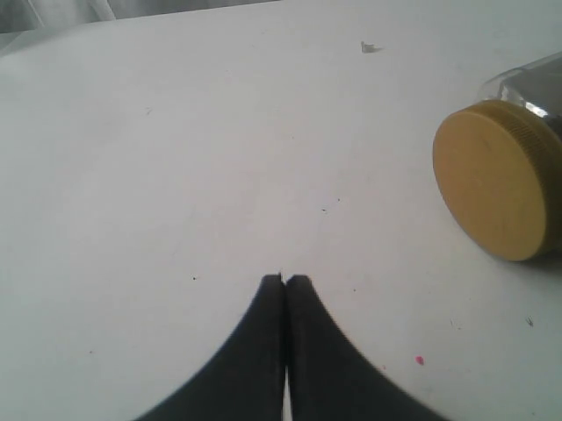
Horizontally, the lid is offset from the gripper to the right.
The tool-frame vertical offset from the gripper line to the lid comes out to 0.011 metres up.
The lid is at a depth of 0.225 metres.
